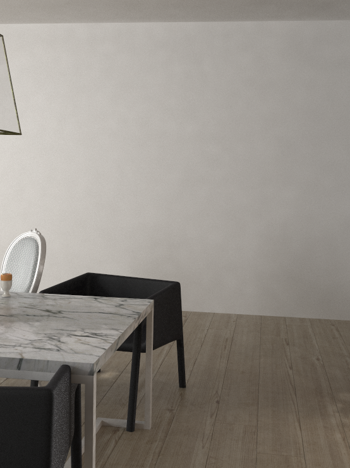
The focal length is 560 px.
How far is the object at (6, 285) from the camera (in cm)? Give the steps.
Opposite edges: (6, 273), (6, 297)
Real span ≈ 10.4 cm
Span in the image = 297 − 273 = 24 px
Distance from the camera = focal length × real span / span in the image = 560 × 10.4 / 24 = 242.7 cm
